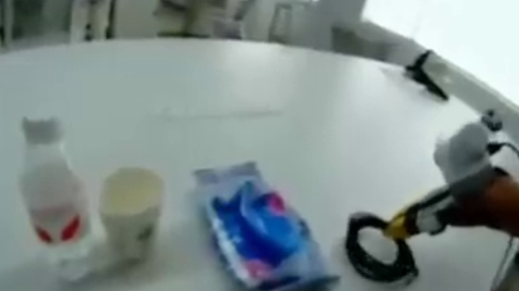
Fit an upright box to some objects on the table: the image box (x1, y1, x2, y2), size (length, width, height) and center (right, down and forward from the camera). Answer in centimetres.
- clear plastic bottle: [20, 118, 93, 280]; [5.5, 2.5, 16.8]; [-16.9, 5.8, 22.6] cm
- paper cup: [99, 168, 164, 261]; [6.5, 5.9, 8.0]; [-13.1, 7.6, 30.3] cm

